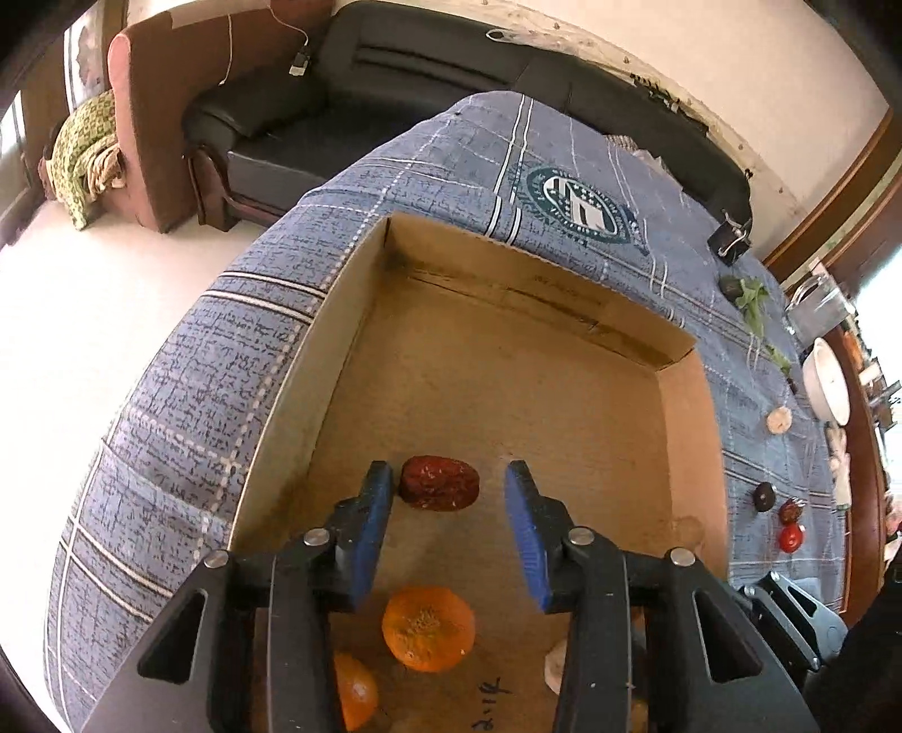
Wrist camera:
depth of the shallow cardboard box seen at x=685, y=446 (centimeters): 17
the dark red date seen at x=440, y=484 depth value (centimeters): 12
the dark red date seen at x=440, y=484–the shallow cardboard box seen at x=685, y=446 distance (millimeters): 152
